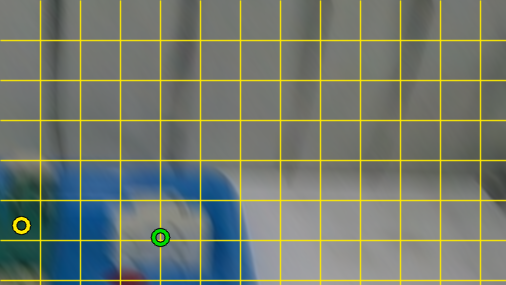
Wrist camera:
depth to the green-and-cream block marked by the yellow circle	603 mm.
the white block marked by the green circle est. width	76 mm.
